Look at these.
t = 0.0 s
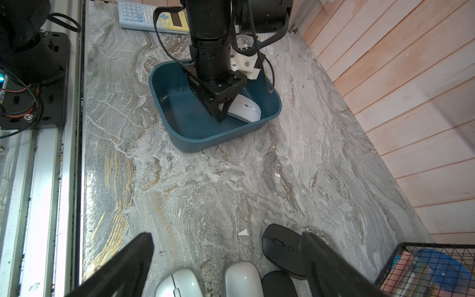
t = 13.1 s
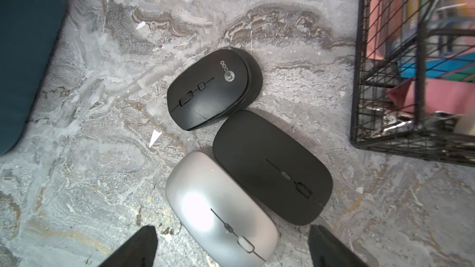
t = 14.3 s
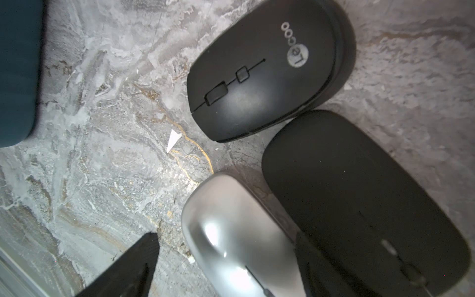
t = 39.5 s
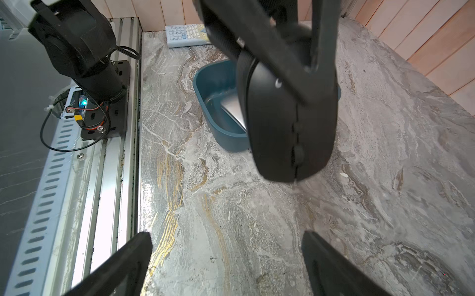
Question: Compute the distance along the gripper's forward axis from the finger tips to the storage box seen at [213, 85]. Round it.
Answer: 11 inches.

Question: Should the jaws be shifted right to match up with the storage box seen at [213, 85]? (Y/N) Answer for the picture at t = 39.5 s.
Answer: N.

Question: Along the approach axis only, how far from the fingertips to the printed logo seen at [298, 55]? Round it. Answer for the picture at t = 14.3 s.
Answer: 1 inch.

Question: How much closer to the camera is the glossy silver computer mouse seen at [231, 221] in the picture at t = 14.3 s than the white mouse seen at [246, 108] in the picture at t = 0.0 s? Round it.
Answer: 10 inches.

